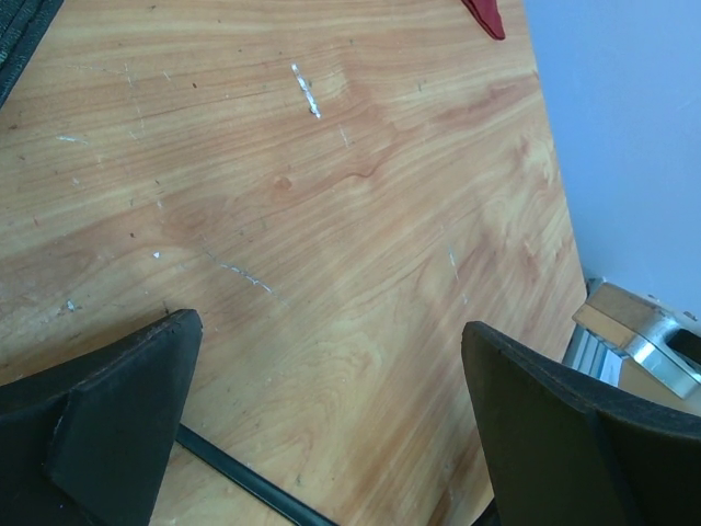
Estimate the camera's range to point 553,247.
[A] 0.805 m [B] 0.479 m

B

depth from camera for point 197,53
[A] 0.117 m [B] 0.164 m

B

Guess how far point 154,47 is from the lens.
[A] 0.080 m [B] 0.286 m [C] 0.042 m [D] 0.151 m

D

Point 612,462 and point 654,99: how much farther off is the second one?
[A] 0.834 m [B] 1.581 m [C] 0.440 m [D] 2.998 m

C

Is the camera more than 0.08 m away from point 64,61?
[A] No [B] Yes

B

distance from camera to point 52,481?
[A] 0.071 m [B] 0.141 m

A

